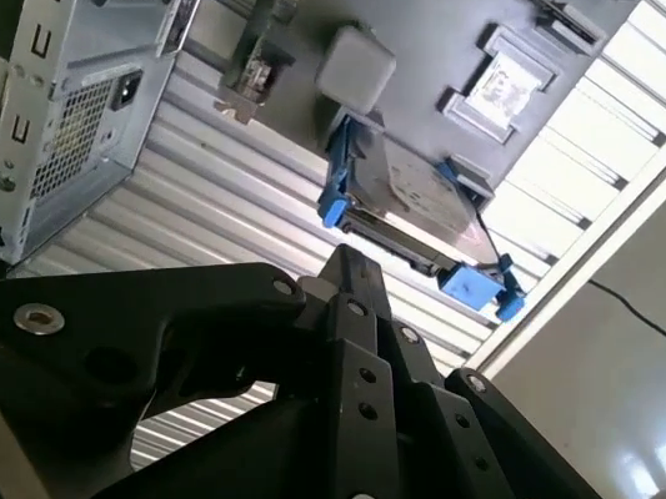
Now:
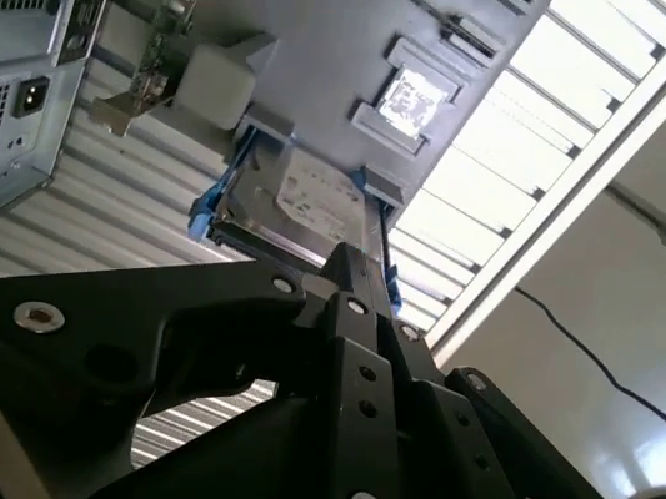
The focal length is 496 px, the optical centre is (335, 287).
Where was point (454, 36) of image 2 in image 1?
[555, 22]
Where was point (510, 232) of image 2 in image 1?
[589, 223]
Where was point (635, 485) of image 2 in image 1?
[658, 485]
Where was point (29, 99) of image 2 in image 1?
[124, 92]
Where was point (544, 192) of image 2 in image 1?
[627, 182]
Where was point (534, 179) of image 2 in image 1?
[617, 168]
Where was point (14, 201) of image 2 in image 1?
[101, 198]
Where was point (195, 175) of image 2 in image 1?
[275, 168]
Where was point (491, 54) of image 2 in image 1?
[593, 40]
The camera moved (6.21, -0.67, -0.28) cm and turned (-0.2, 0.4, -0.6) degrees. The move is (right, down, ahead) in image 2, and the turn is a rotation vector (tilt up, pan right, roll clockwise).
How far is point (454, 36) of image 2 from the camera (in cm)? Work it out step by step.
Match in image 1: (555, 22)
Lens distortion: small
Corrected for the turn = (555, 22) rotated by (0.2, -0.4, 0.6) degrees = (554, 23)
Parallax in x = 554 − 454 = 100 px
Pixels from centre = 554 − 335 = 219 px
Depth = (focal length × move right − pixels from centre × move ahead) ÷ parallax = (496 × 6.21 − 219 × (-0.28)) ÷ 100 = (3080.16 − (-61.32)) ÷ 100 = 3141.48 ÷ 100 = 31.4 cm
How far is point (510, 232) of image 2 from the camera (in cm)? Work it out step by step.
Match in image 1: (589, 223)
Lens distortion: small
Corrected for the turn = (589, 223) rotated by (0.2, -0.4, 0.6) degrees = (585, 224)
Parallax in x = 585 − 510 = 75 px
Pixels from centre = 585 − 335 = 250 px
Depth = (focal length × move right − pixels from centre × move ahead) ÷ parallax = (496 × 6.21 − 250 × (-0.28)) ÷ 75 = (3080.16 − (-70)) ÷ 75 = 3150.16 ÷ 75 = 42.0 cm
